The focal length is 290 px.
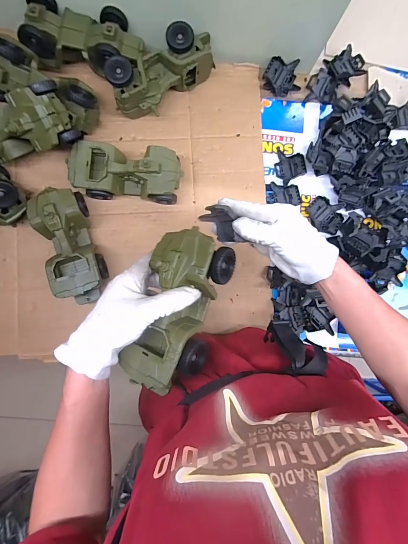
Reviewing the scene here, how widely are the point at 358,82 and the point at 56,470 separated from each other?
2.524 feet

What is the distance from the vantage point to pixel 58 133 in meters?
0.432

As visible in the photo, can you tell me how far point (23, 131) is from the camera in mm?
421

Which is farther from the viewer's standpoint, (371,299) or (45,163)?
(45,163)

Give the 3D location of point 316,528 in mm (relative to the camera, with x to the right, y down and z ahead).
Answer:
(62, 141, 162)

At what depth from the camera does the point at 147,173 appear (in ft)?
1.532

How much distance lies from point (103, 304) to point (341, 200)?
451 millimetres

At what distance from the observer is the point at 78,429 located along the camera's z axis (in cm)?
29.9

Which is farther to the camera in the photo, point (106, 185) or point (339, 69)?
point (339, 69)

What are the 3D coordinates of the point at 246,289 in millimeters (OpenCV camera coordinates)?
(78, 33, 541)

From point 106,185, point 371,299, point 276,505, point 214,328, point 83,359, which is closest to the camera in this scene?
point 276,505

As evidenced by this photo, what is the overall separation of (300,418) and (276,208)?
22.8cm

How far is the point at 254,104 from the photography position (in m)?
0.551

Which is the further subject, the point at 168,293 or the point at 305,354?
the point at 305,354

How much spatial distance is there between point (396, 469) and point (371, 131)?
0.555 m

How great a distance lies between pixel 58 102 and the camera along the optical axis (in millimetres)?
439

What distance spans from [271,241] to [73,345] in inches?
9.70

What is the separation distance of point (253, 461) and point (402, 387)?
22.1 cm

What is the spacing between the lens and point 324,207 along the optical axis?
0.542m

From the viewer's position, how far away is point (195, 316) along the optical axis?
352 millimetres

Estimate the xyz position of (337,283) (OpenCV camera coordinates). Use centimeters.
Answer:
(15.6, 1.4, 34.2)

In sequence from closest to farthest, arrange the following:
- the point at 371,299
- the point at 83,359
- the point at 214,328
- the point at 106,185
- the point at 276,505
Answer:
1. the point at 276,505
2. the point at 83,359
3. the point at 371,299
4. the point at 106,185
5. the point at 214,328

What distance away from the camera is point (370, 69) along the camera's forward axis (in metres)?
0.570
